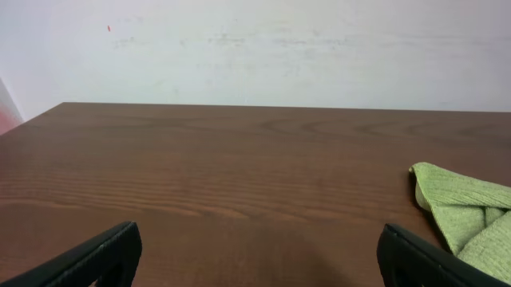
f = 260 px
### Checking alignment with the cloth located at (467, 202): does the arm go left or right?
Right

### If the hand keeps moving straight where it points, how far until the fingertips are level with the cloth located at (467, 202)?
19.5cm

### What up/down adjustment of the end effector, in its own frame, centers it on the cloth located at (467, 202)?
14.1cm down

